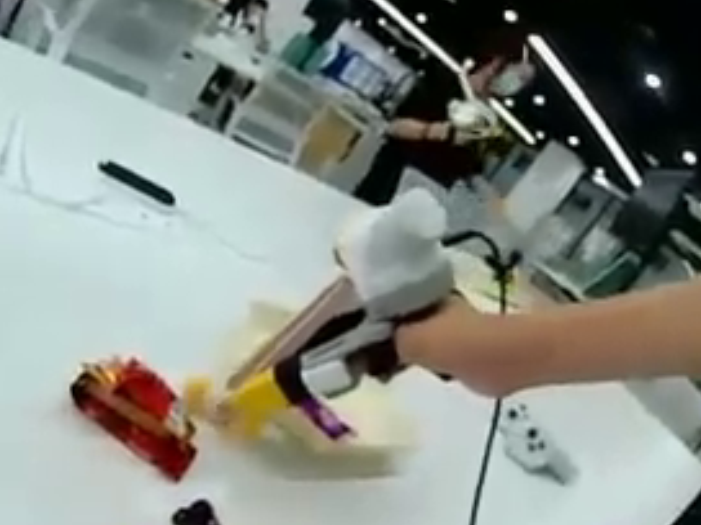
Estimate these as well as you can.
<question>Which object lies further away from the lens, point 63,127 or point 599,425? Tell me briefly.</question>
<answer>Between point 63,127 and point 599,425, the one lying at greater depth is point 599,425.</answer>
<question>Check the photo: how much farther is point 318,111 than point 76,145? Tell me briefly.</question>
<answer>In this image, point 318,111 is behind point 76,145 by roughly 276.6 cm.</answer>
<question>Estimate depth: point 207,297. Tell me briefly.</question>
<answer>From the lens, point 207,297 is about 57.3 cm away.</answer>
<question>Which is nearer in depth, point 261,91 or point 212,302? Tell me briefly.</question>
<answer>Of point 261,91 and point 212,302, nearest the camera position is point 212,302.</answer>
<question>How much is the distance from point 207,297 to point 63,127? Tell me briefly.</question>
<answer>Measured in 3D, the distance from point 207,297 to point 63,127 is 38.8 cm.</answer>
